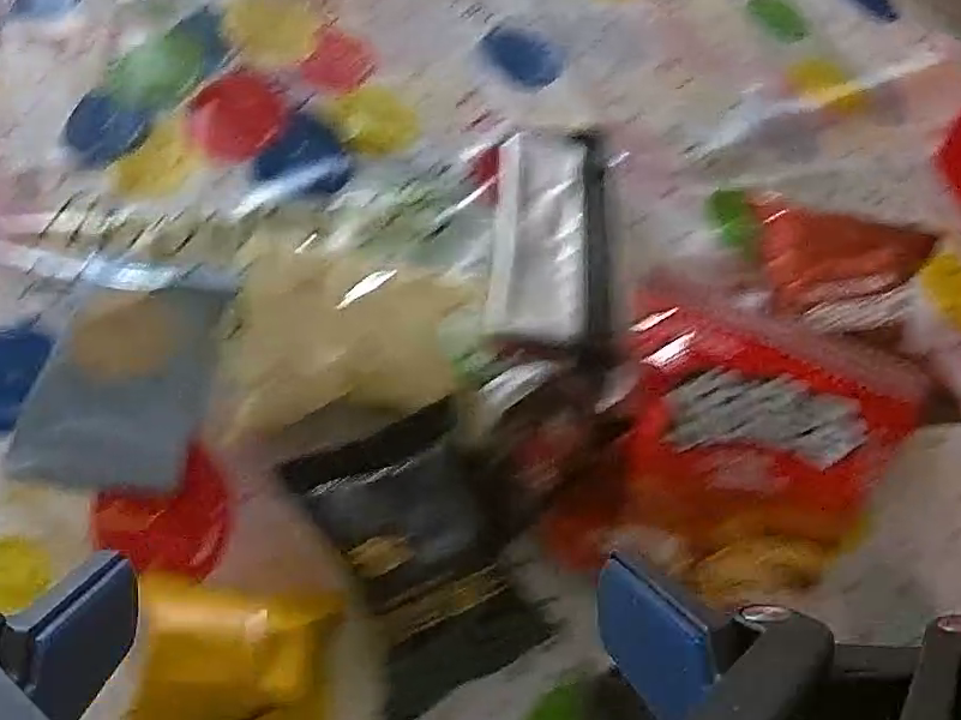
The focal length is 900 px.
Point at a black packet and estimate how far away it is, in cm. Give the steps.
Pixel: (427, 547)
Edge pixels: (367, 435), (470, 680)
Span in the image = √((470 - 367)² + (680 - 435)²) = 266 px
Physical span ≈ 7.3 cm
Distance from the camera = focal length × physical span / span in the image = 900 × 7.3 / 266 = 24.7 cm
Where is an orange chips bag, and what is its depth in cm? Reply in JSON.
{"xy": [752, 426], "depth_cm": 24.8}
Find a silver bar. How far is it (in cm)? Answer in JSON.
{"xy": [547, 235], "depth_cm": 31.0}
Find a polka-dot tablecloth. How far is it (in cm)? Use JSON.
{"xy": [499, 57], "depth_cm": 40.3}
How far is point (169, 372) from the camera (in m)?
0.278
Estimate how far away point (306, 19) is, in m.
0.409
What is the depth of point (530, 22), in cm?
42.3
